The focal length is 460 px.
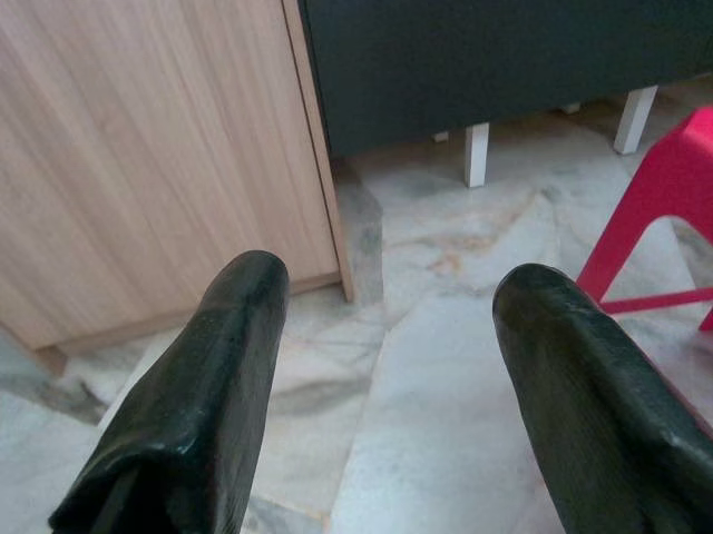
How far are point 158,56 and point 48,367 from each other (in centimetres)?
61.1

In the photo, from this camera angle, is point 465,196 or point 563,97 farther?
point 465,196

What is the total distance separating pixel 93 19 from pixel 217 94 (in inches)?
5.67

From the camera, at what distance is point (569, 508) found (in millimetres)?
73

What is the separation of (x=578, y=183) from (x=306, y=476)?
901 mm

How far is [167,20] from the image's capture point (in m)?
0.497

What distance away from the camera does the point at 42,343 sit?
30.32 inches

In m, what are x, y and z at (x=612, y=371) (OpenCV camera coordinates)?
(0.036, 0.015, 0.064)

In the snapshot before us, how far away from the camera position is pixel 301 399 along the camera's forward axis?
2.454 ft

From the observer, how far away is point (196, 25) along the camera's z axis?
507mm

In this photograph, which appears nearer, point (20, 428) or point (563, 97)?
point (20, 428)

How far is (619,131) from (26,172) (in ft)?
4.044

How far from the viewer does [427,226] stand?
103.3 centimetres

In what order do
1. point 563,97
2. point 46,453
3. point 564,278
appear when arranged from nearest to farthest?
point 564,278 → point 46,453 → point 563,97

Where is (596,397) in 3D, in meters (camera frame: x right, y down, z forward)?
(0.034, 0.019, 0.064)

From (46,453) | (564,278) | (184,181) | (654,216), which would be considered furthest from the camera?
(46,453)

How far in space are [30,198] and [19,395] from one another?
43.2 centimetres

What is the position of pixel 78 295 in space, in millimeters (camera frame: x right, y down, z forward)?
(-448, 48, 721)

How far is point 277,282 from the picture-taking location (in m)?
0.100

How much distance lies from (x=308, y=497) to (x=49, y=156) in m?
0.567

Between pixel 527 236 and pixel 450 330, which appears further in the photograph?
pixel 527 236

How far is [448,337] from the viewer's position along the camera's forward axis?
807 mm

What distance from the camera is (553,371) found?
0.077m
